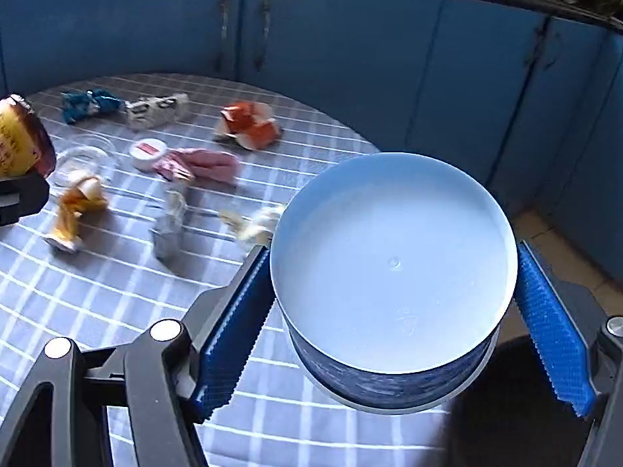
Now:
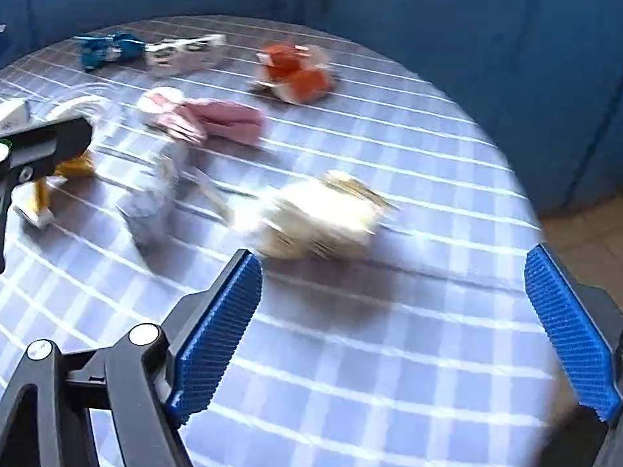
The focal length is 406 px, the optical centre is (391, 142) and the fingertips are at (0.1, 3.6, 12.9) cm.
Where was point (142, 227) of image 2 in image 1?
[167, 242]
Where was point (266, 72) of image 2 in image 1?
[226, 125]
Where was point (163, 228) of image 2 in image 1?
[178, 244]
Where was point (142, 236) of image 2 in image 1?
[165, 250]
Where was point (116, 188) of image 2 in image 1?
[129, 219]
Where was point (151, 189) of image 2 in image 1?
[170, 215]
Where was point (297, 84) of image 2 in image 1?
[253, 134]
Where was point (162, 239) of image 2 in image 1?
[177, 253]
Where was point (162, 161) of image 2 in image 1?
[173, 195]
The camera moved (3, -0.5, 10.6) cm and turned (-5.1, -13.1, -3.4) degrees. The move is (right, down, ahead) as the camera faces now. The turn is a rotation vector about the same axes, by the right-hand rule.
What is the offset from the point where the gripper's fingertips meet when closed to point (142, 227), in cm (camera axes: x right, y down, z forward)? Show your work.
Same point in image 1: (167, 242)
Lens distortion: noticeable, but triangulation still works here
With the camera's turn undone = (167, 242) rotated by (5.1, 13.1, 3.4) degrees = (275, 188)
Parallax in x = 275 - 142 = 133 px
Pixels from centre = 275 - 391 = -116 px
Depth = (focal length * move right - pixels from centre * move ahead) / parallax = (406 * 3 - (-116) * 10.6) / 133 = (1218 - (-1229.6)) / 133 = 2447.6 / 133 = 18.4 cm
Right of the camera ≈ -13.3 cm
Down from the camera ≈ 4.6 cm
From the fingertips = (right, down, depth) - fingertips = (-13.3, 4.6, 18.4) - (0.1, 3.6, 12.9) = (-13.4, 1.0, 5.5) cm
Between the fingers? no
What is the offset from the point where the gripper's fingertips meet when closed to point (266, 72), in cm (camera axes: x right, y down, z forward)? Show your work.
Same point in image 1: (226, 125)
Lens distortion: too large to triangulate
Depth by eye ≈ 32.1 cm
Right of the camera ≈ -10.3 cm
Down from the camera ≈ -5.8 cm
From the fingertips = (right, down, depth) - fingertips = (-10.3, -5.8, 32.1) - (0.1, 3.6, 12.9) = (-10.4, -9.4, 19.2) cm
Between the fingers? no
